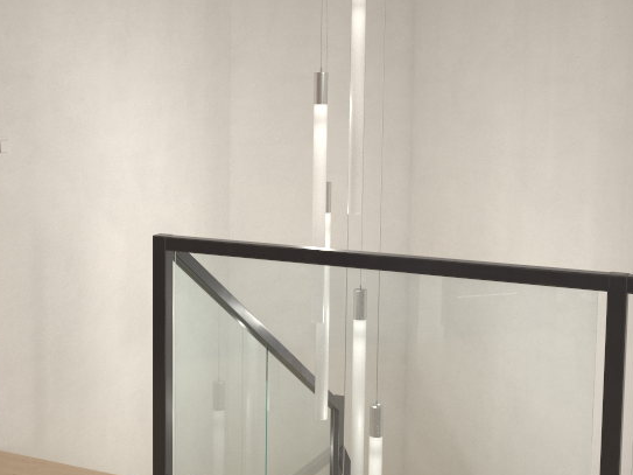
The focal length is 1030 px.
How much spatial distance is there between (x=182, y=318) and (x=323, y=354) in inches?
21.3

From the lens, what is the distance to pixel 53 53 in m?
4.50

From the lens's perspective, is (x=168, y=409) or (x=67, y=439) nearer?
(x=168, y=409)

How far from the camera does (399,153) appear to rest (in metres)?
6.67

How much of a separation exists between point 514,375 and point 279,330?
31.1 inches

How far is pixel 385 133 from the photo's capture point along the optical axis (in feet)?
21.7

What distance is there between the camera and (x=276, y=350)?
3.55 meters

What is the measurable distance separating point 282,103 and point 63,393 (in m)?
2.38

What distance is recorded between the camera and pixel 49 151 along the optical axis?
454cm

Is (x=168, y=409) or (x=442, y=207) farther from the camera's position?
(x=442, y=207)

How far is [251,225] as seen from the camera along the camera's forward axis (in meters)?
6.35

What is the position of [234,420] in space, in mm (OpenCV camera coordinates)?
(-288, 639, 3650)

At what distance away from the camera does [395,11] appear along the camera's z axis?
651 cm

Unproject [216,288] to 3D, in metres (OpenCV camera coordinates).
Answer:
(-0.35, 0.18, 3.61)

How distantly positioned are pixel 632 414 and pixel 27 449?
2741 mm

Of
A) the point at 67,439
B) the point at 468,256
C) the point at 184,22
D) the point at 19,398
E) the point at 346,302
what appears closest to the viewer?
the point at 346,302

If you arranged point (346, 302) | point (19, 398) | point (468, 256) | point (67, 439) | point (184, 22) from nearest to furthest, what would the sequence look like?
1. point (346, 302)
2. point (19, 398)
3. point (67, 439)
4. point (184, 22)
5. point (468, 256)

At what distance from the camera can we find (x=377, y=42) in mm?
6496

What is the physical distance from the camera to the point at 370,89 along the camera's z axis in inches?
257

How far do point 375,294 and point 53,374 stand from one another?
197 centimetres

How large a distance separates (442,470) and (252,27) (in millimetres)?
3509

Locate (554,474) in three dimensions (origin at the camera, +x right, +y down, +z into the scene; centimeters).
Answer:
(71, 71, 326)

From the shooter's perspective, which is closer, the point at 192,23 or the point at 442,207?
the point at 192,23
